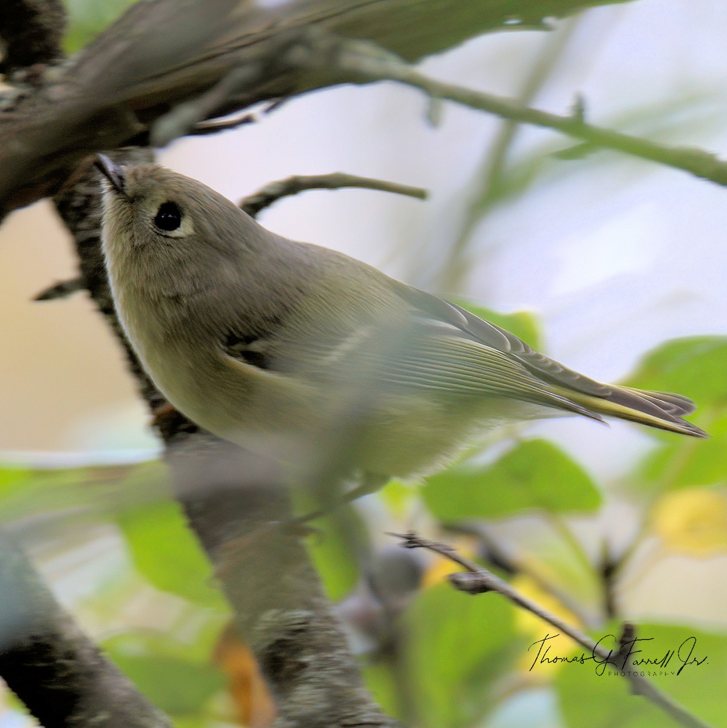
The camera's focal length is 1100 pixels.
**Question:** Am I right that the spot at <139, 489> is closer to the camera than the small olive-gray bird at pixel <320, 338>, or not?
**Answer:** Yes.

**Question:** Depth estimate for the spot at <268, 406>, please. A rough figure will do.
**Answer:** 17 cm.

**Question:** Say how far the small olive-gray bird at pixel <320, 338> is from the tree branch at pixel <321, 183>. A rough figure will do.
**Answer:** 3 cm.

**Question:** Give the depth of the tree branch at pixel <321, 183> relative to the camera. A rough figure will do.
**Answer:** 16 cm.

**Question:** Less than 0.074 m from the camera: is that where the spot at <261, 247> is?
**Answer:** No.

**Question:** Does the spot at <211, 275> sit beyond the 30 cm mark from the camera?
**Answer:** No.

